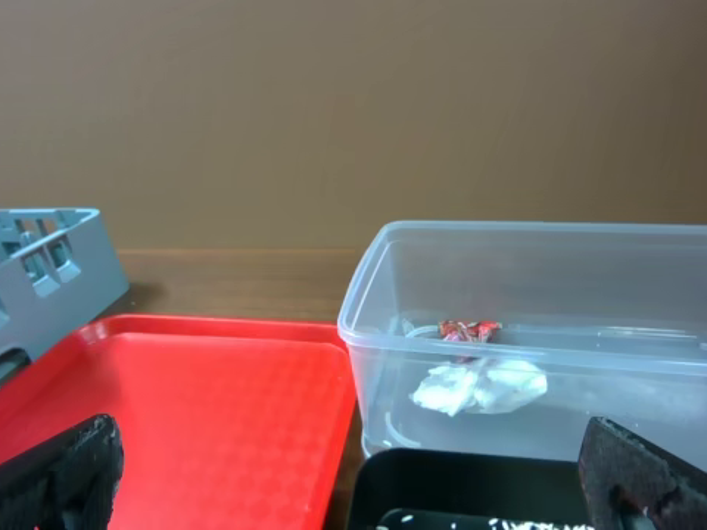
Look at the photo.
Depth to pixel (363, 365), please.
279 millimeters
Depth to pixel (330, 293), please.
526 millimeters
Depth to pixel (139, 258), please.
660 millimeters
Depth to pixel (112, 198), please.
671 millimeters
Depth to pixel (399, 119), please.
559 millimeters
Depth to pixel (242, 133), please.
598 millimeters
